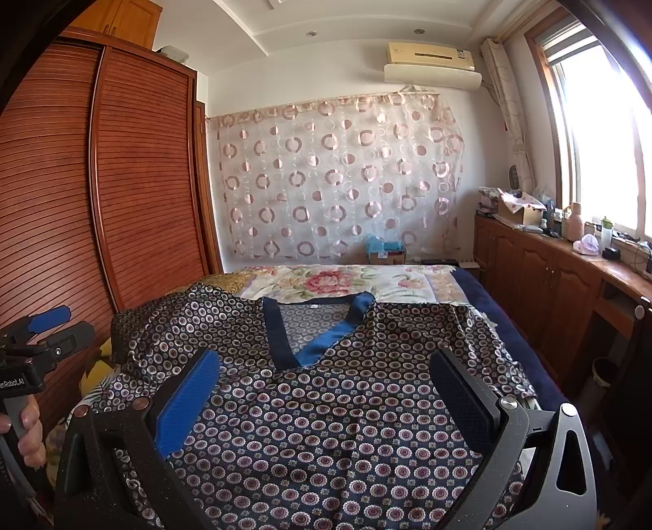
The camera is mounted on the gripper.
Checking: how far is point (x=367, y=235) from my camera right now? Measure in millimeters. Depth: 2154 mm.
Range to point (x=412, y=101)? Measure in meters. Its depth is about 1.667 m.
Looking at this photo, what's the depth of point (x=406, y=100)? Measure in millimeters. Close to 1670 mm.
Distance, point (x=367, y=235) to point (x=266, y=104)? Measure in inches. Around 60.1 in, point to point.
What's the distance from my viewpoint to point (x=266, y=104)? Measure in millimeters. I'd say 1845 mm.
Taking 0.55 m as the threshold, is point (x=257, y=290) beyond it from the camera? yes
